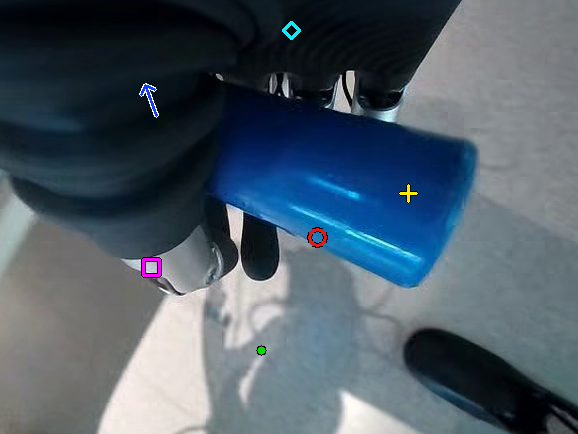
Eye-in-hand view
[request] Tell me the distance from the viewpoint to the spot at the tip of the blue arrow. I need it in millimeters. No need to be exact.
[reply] 47 millimetres.
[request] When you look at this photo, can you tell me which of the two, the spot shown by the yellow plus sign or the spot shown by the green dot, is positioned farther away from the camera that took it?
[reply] The spot shown by the green dot.
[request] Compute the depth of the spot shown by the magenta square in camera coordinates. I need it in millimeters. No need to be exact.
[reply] 80 millimetres.
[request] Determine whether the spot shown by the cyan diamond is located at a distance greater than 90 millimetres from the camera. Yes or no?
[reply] No.
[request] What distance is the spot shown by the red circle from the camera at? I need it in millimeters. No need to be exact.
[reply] 85 millimetres.
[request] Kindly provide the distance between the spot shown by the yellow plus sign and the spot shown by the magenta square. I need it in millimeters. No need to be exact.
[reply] 64 millimetres.
